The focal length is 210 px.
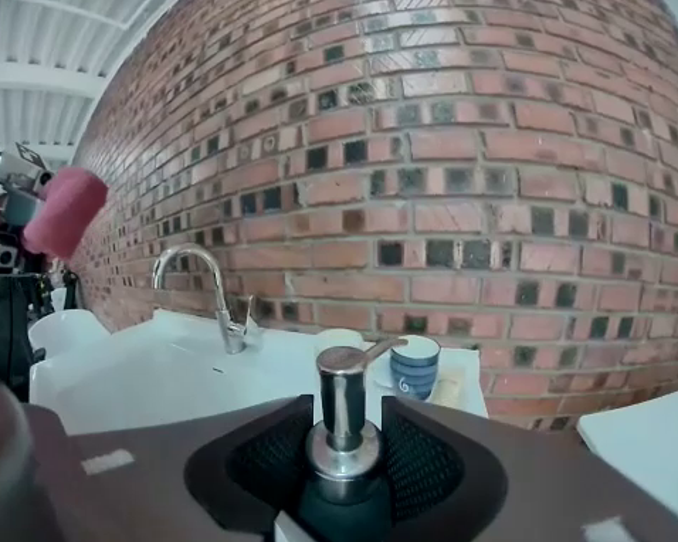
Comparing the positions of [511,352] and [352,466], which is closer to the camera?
[352,466]

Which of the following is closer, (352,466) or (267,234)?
(352,466)

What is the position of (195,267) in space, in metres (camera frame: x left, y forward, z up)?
(0.427, 0.580, 0.018)

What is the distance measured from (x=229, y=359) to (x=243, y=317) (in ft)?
0.404

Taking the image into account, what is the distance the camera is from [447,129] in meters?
0.306

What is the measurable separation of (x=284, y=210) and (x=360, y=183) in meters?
0.167

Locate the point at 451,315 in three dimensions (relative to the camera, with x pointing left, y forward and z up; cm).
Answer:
(-20.0, 34.5, -7.7)

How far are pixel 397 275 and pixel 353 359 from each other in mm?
315

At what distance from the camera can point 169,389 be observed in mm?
338

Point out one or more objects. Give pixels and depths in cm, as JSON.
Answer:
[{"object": "blue cup", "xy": [414, 365], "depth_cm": 27.3}, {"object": "soap dispenser", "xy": [342, 426], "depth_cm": 7.2}]

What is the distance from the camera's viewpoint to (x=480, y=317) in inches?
12.86

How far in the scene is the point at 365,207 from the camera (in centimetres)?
37.7

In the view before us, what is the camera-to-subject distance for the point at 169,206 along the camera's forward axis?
599 mm

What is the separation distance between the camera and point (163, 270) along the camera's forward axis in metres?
0.332

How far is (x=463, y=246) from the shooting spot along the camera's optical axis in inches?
12.80

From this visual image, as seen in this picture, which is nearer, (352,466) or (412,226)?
(352,466)

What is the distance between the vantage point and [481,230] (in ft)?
1.020

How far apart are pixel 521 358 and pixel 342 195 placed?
454 mm
